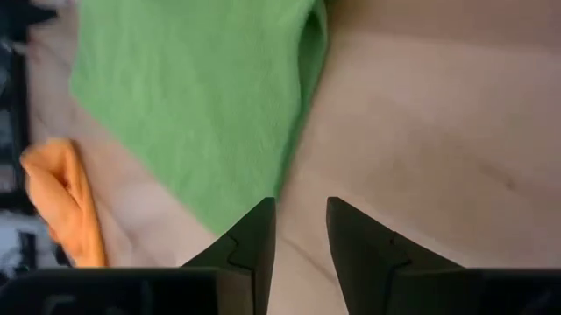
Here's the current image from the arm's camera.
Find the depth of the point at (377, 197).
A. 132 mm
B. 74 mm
A
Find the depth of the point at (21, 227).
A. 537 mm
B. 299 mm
A
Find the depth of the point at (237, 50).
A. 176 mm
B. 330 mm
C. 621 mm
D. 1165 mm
A
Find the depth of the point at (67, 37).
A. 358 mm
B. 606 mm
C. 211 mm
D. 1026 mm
A
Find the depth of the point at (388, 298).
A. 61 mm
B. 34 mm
A
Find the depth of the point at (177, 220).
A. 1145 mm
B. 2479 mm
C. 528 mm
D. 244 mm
D
